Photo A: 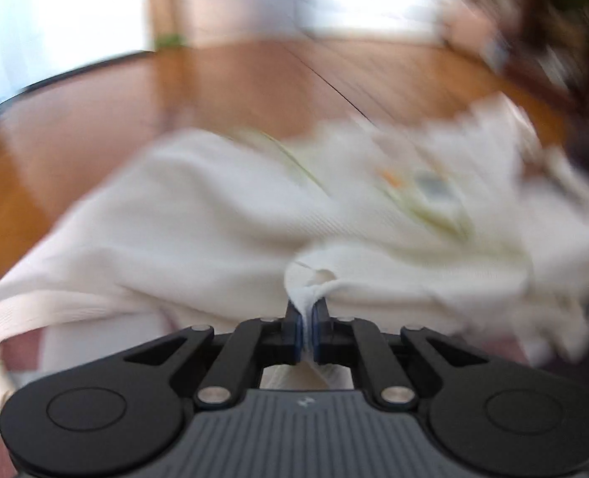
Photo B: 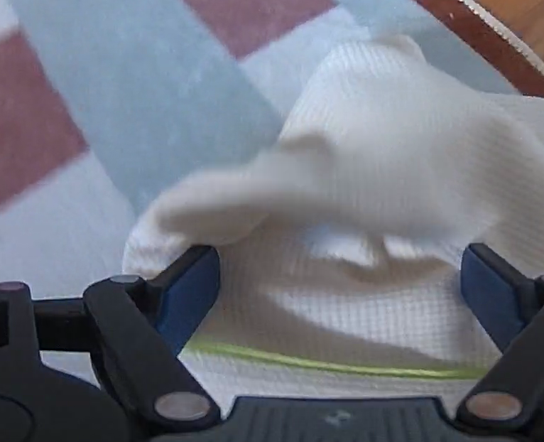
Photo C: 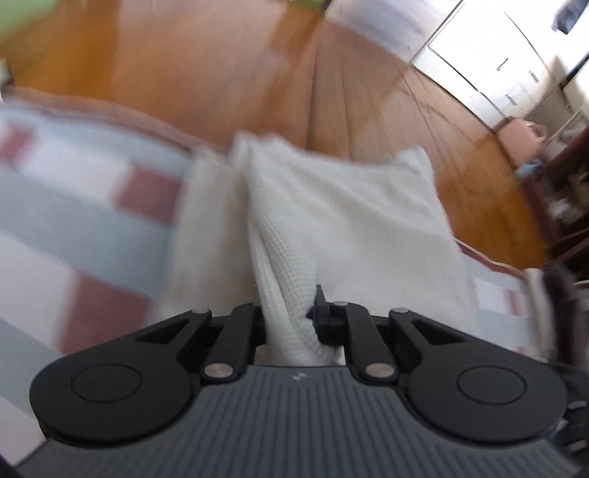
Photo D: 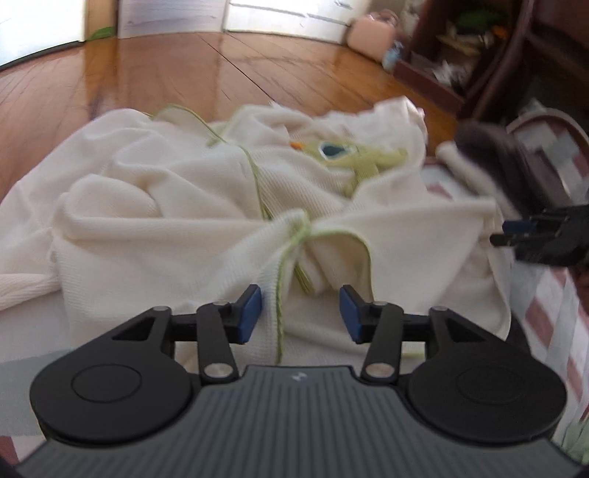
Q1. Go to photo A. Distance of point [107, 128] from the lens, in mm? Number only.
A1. 499

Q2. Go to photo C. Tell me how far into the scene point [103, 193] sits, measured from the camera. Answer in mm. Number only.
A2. 197

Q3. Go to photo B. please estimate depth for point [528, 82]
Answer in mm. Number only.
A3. 216

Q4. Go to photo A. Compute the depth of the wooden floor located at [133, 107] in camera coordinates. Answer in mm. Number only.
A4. 553

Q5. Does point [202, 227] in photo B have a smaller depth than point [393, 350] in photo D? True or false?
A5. False

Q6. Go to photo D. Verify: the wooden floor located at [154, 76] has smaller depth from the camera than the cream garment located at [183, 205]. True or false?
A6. False

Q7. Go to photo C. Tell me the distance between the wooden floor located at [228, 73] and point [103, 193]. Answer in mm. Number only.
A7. 292

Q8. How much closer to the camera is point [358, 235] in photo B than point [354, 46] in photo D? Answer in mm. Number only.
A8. 954

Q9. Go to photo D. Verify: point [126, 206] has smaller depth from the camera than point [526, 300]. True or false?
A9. True

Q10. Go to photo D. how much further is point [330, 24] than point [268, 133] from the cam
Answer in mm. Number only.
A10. 747

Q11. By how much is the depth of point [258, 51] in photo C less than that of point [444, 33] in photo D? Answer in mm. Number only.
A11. 328

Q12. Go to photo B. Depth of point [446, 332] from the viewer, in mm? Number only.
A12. 157

